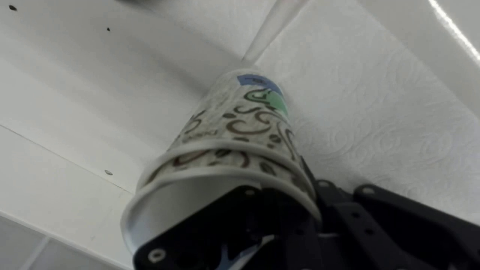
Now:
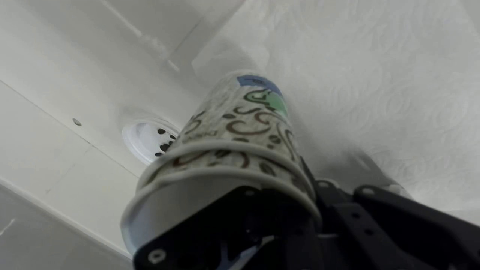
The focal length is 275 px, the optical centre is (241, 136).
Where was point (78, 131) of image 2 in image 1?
[109, 179]
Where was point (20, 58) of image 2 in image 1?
[54, 127]
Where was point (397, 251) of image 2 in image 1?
on the gripper
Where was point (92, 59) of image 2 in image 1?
[117, 124]
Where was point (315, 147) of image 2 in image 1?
[323, 179]
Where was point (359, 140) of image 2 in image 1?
[361, 171]
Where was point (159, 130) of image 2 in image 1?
hidden
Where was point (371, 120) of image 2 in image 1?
[368, 155]
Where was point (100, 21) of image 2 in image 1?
[121, 97]
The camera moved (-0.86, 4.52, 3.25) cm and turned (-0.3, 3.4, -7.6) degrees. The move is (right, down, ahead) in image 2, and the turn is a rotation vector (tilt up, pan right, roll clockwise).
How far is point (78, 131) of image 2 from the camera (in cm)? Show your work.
Same point in image 1: (109, 179)
Lens distortion: small
With the camera's turn undone = (109, 179) rotated by (0.3, -3.4, 7.6) degrees = (84, 159)
Disparity in y = 159 − 131 = 28 px
Pixels from centre = 159 − 136 = 23 px
Depth = (focal length × move down − pixels from centre × move ahead) / disparity = (275 × 4.52 − 23 × 3.25) / 28 = (1243 − 74.75) / 28 = 1168.25 / 28 = 41.7 cm
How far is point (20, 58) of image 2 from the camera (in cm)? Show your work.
Same point in image 1: (54, 127)
Lens distortion: small
With the camera's turn undone = (54, 127) rotated by (0.3, -3.4, 7.6) degrees = (32, 98)
Disparity in y = 98 − 58 = 40 px
Pixels from centre = 98 − 136 = -38 px
Depth = (focal length × move down − pixels from centre × move ahead) / disparity = (275 × 4.52 − (-38) × 3.25) / 40 = (1243 − (-123.5)) / 40 = 1366.5 / 40 = 34.2 cm
